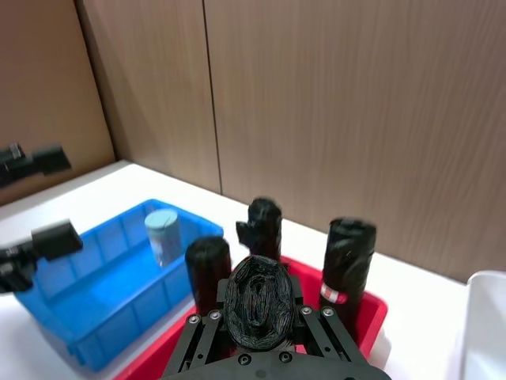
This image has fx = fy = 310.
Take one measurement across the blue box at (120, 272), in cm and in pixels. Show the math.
Actual size ~ 23.4 cm
Endpoints: (51, 331), (190, 213)
Size in pixels = sqrt((190 - 51)**2 + (331 - 213)**2) = 182 px
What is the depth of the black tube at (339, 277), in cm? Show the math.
Actual size ~ 4.2 cm
Endpoints: (323, 274), (365, 282)
Size in pixels = sqrt((365 - 323)**2 + (282 - 274)**2) = 43 px
Distance from the camera = focal length * actual size / size in pixels = 310 * 4.2 / 43 = 30.3 cm
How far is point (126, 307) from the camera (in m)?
0.353
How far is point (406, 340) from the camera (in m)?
0.374
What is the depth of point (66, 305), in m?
0.435
